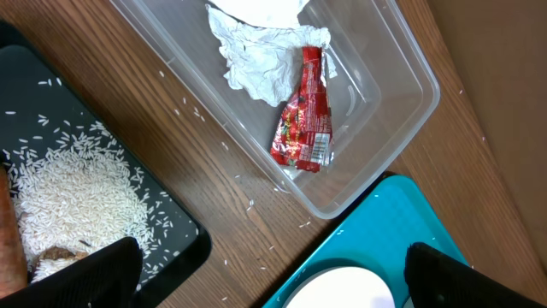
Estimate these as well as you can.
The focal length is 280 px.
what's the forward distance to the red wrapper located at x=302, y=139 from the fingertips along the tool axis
approx. 0.219 metres
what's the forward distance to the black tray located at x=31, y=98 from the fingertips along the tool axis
approx. 0.170 metres
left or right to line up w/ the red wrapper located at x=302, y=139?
right
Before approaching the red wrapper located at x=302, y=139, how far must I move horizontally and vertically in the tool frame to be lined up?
0.033 metres right; 0.051 metres down
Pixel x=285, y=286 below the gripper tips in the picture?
yes
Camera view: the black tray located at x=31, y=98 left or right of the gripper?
left
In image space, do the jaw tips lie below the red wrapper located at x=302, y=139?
yes
